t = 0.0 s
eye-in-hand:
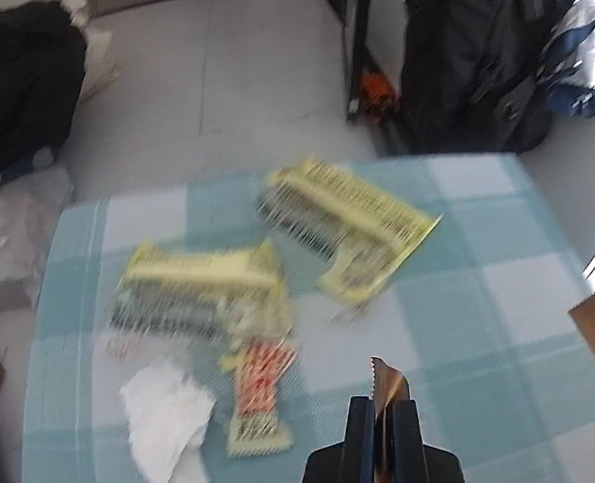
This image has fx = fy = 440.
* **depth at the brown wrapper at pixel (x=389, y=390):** 119 millimetres
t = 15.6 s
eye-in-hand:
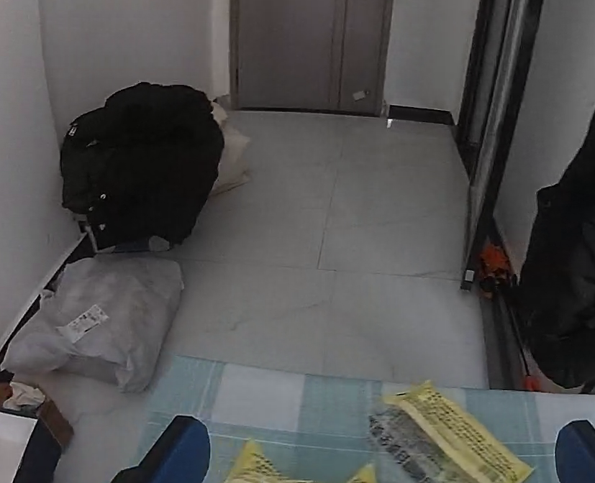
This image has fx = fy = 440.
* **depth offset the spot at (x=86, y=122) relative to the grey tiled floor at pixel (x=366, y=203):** -450 millimetres
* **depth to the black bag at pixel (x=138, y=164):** 996 millimetres
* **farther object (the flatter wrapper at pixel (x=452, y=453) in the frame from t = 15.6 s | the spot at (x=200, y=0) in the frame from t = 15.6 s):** the spot at (x=200, y=0) in the frame from t = 15.6 s
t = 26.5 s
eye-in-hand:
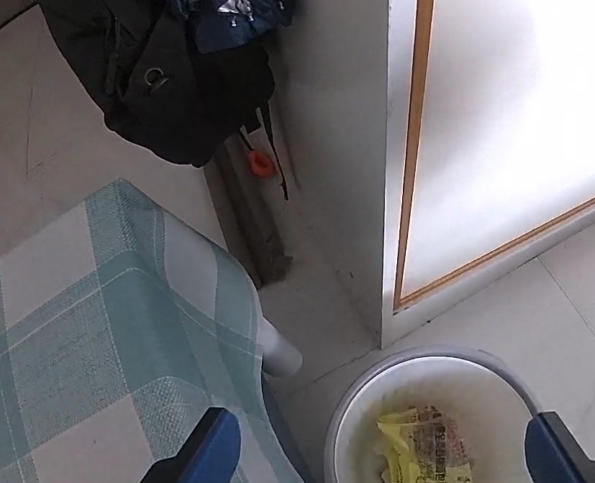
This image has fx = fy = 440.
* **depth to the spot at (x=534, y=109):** 287 millimetres
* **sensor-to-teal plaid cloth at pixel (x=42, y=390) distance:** 198 millimetres
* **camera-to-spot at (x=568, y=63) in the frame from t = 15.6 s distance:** 771 millimetres
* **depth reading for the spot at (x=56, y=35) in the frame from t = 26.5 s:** 293 millimetres
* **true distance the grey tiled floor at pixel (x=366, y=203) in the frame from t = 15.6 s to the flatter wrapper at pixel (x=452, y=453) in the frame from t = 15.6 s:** 1279 millimetres
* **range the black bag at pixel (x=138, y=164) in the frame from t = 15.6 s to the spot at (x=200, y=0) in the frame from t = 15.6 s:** 1412 millimetres
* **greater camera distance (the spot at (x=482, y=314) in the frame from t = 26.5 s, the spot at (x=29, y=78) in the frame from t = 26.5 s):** the spot at (x=29, y=78) in the frame from t = 26.5 s
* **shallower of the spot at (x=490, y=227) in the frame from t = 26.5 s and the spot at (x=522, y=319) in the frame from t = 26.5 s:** the spot at (x=490, y=227) in the frame from t = 26.5 s
